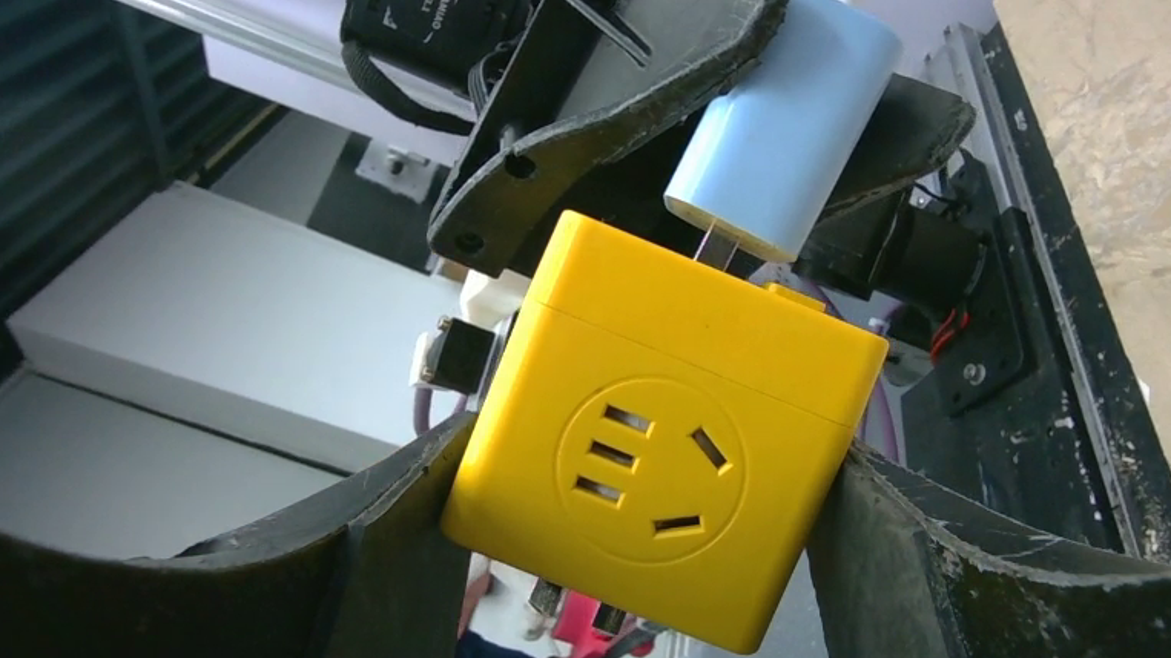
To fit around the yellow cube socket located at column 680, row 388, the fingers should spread 0.056 meters.
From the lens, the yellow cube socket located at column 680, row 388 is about 0.105 meters away.
